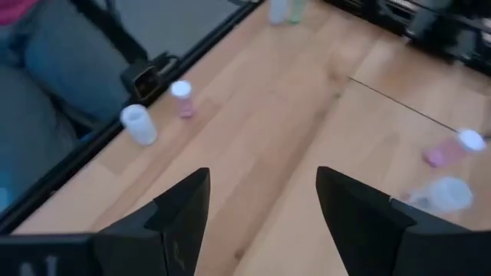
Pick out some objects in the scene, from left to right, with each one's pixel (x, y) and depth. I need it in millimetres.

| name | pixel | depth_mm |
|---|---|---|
| white plastic cup | [136, 119] | 323 |
| black electronic device | [142, 79] | 361 |
| pink vial with white cap | [182, 90] | 339 |
| white plastic cup | [446, 195] | 246 |
| pink vial with white cap | [453, 149] | 294 |

